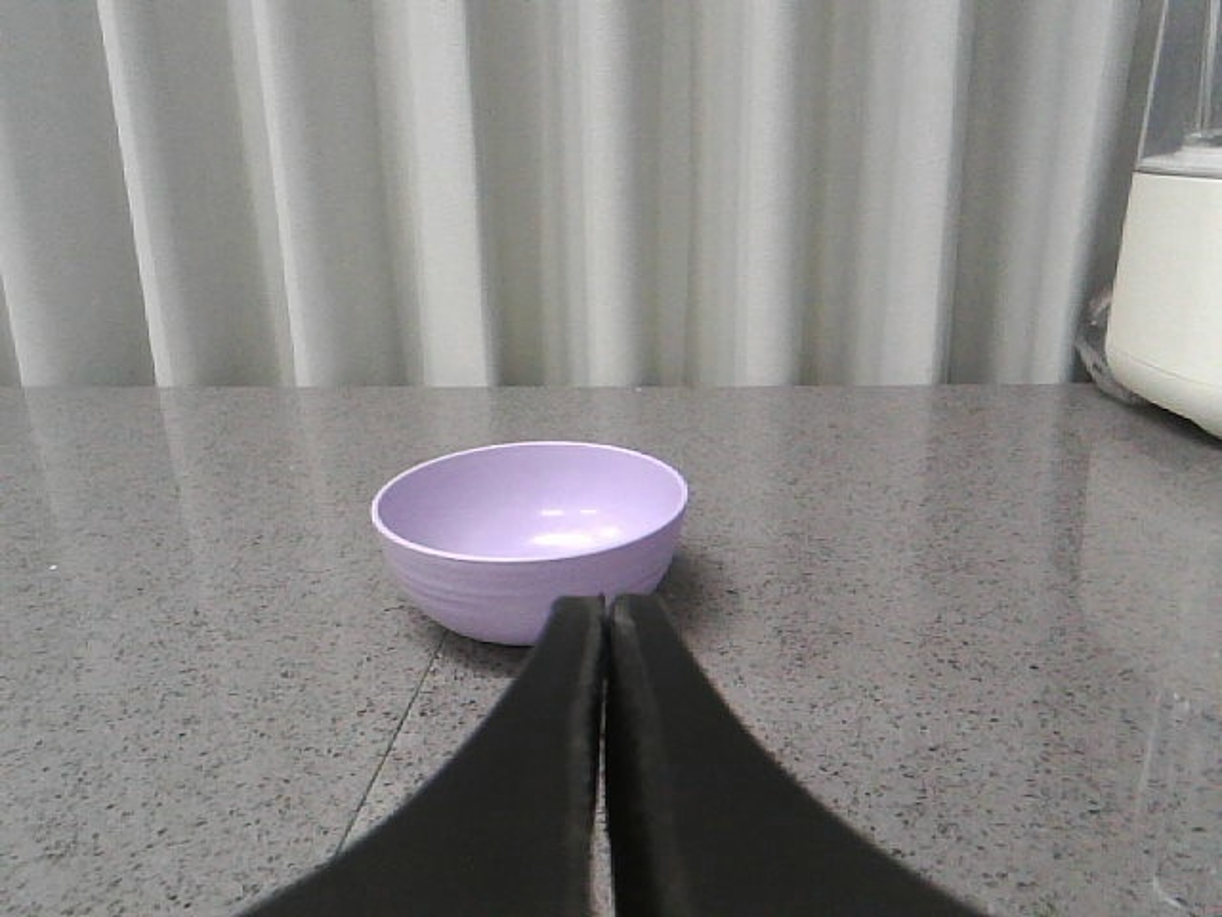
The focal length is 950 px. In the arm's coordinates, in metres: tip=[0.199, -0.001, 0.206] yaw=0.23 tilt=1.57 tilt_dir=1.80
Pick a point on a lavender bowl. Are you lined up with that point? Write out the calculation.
Lavender bowl: pixel (493, 530)
Where the gripper would land if it went straight down: below the picture
Error right in the picture ≈ -0.055 m
Error up in the picture ≈ 0.301 m
Picture right, in the arm's axes = (cos(yaw), sin(yaw)) = (cos(0.23), sin(0.23)) = (0.974, 0.228)
Picture up, in the arm's axes = (-sin(yaw), cos(yaw)) = (-0.228, 0.974)
Move = error right × picture right + error up × picture up = -0.055 × (0.974, 0.228) + 0.301 × (-0.228, 0.974) = (-0.122, 0.281) m
Target = tip + move = (0.199, -0.001) + (-0.122, 0.281) = (0.077, 0.280) m
Length of the move = √((-0.122)² + 0.281²) = 0.306 m
Lined up (within 0.02 m)? 0.306 ≥ 0.02, so no
